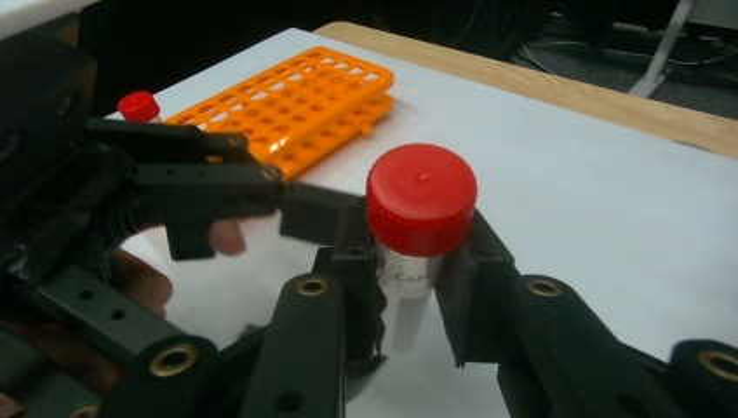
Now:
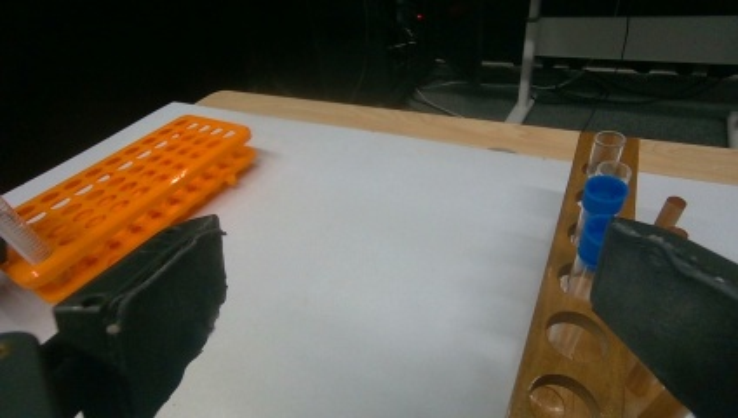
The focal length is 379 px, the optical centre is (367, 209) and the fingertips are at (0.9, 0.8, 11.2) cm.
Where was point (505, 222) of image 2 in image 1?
[714, 246]
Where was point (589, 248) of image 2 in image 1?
out of view
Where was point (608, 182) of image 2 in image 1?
out of view
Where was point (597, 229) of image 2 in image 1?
out of view
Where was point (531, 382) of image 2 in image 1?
out of view
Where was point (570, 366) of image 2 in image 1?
out of view
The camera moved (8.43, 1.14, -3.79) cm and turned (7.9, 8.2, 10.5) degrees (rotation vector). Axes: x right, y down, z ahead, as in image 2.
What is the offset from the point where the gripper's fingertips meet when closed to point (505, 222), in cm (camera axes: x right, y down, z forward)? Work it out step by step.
In image 1: (714, 246)
Lens distortion: small
Without the rotation = (714, 246) rotated by (-7.9, -8.2, -10.5) degrees = (634, 239)
Shift in x = 634 - 505 = 129 px
Pixels from centre = 634 - 367 = 267 px
Depth = (focal length × move right - pixels from centre × move ahead) / shift = (379 × 8.43 - 267 × (-3.79)) / 129 = (3194.97 - (-1011.93)) / 129 = 4206.9 / 129 = 32.6 cm
Right of the camera = (x - centre x) × depth / focal length = (505 - 367) × 32.6 / 379 = 11.9 cm
Down from the camera = (y - centre y) × depth / focal length = (222 - 209) × 32.6 / 379 = 1.1 cm
From the fingertips = (right, down, depth) - fingertips = (11.9, 1.1, 32.6) - (0.9, 0.8, 11.2) = (11.0, 0.3, 21.4) cm
Between the fingers? no
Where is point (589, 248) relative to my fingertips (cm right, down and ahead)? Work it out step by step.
In image 1: out of view, so can't triangulate
Estimated depth ≈ 15.4 cm
Right of the camera = (x - centre x) × depth / focal length = (589 - 367) × 15.4 / 379 = 9.0 cm
Down from the camera = (y - centre y) × depth / focal length = (248 - 209) × 15.4 / 379 = 1.6 cm
From the fingertips = (right, down, depth) - fingertips = (9.0, 1.6, 15.4) - (0.9, 0.8, 11.2) = (8.1, 0.8, 4.2) cm
Between the fingers? no
